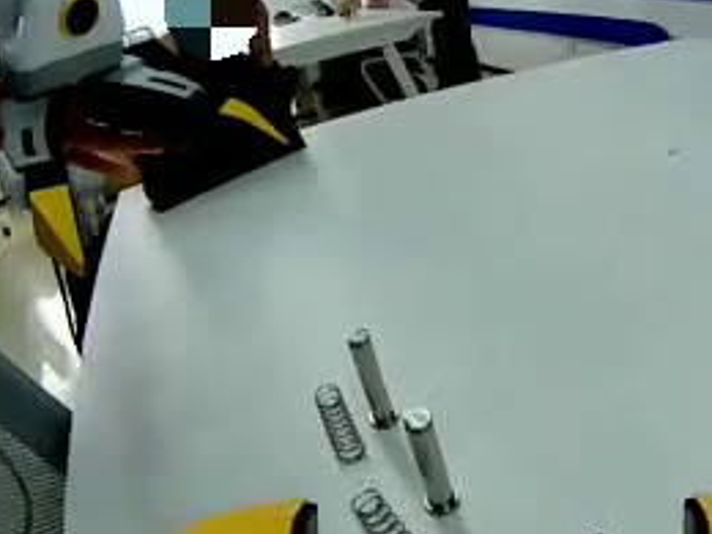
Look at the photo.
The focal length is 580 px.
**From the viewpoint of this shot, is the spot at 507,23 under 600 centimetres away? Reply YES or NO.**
YES

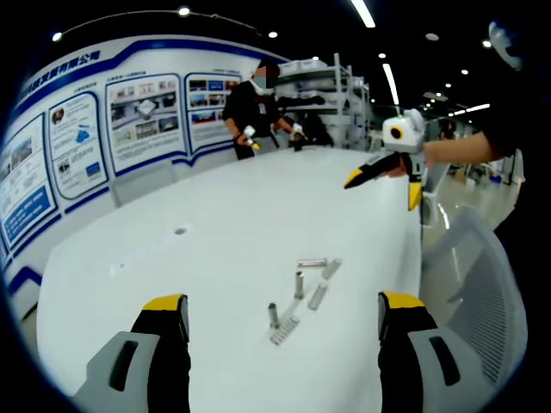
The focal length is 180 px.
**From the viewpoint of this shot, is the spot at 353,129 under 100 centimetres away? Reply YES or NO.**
NO

